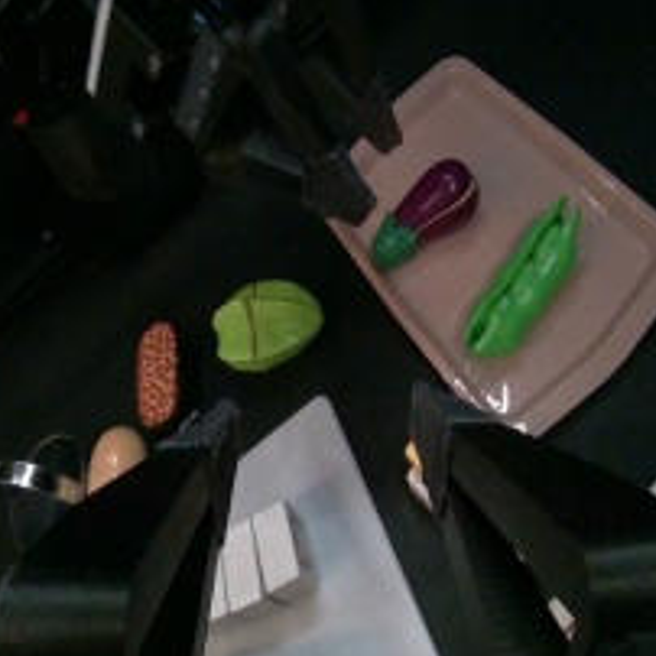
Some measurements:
Which is nearer in depth, pixel (543,264) or pixel (316,287)? -> pixel (543,264)
Tell me the distance between the camera and pixel (306,225). In centimeters, please. A rough figure will do. Digits only. -> 41
Between pixel (316,287) and pixel (131,267), how far is it (centimeters)? A rough figure will do. Digits only. -> 18
pixel (131,267) further from lens than pixel (251,332)
Reply YES or NO. -> YES
Taking 20 cm as the threshold, is pixel (193,576) beyond it from the camera? Reply YES or NO. -> NO
Tell me the distance between the camera and pixel (618,342). In centimeters, please. A rough figure will do. Digits only. -> 30
How far is pixel (618,342) located from pixel (306,225) (centimeters)? A rough figure will do. Digits only. -> 23
